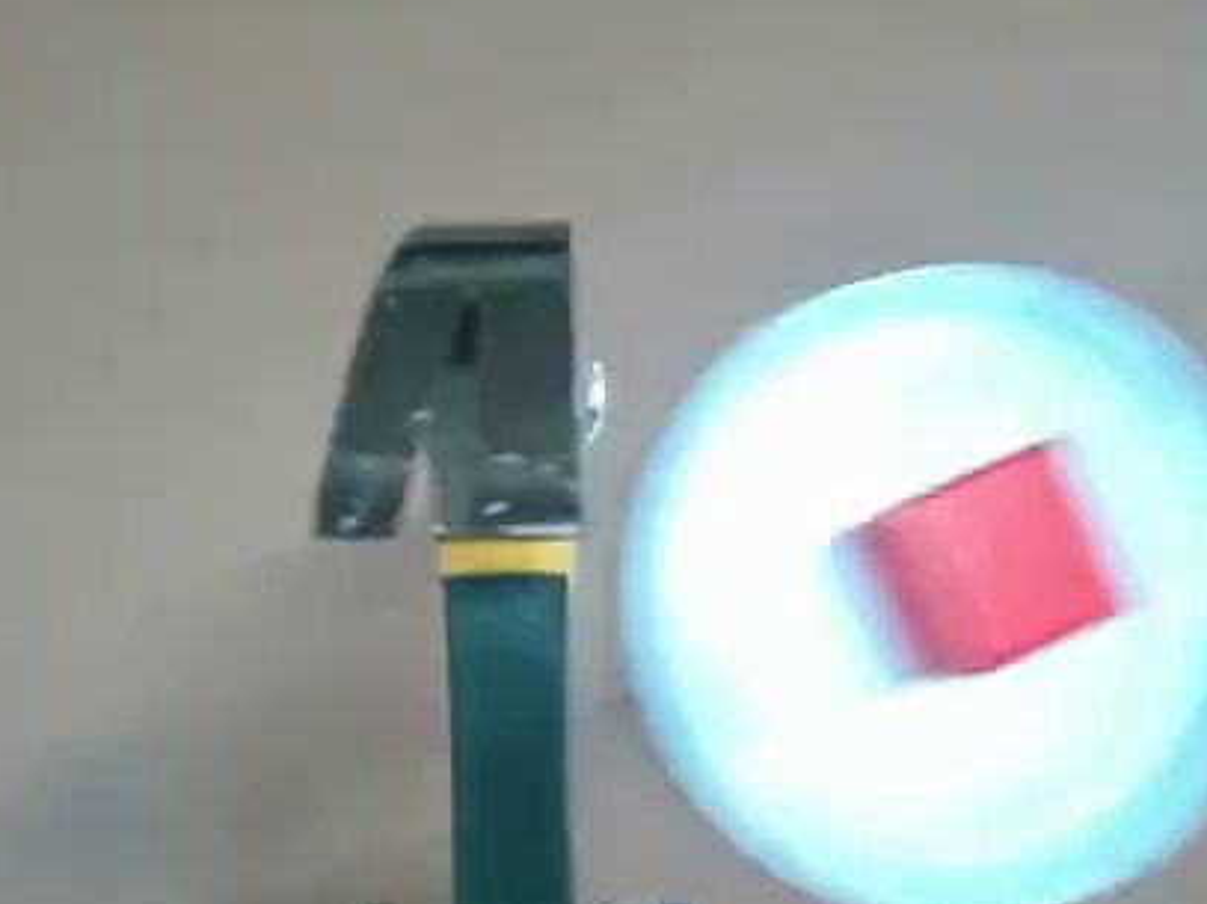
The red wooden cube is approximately 2.2 inches in width.
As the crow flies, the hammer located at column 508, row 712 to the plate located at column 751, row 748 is 8.5 inches.
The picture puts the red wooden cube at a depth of 11.6 inches.
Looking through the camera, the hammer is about 4.6 inches away.
